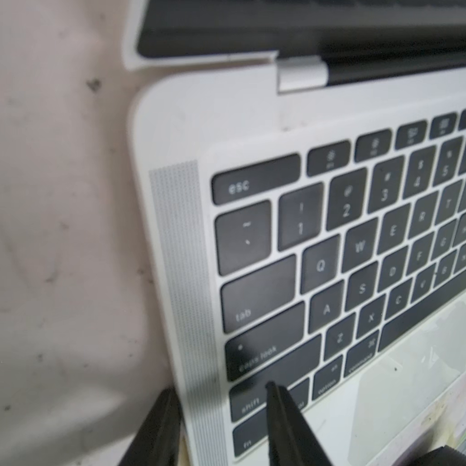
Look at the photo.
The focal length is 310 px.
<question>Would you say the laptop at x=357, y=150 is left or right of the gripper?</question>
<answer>Right</answer>
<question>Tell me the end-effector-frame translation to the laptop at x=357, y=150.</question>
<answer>Right 0.038 metres, then up 0.068 metres, then forward 0.025 metres</answer>
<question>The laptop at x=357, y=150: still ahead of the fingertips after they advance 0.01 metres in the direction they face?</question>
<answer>Yes</answer>
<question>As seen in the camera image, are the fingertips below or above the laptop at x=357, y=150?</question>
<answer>Below</answer>
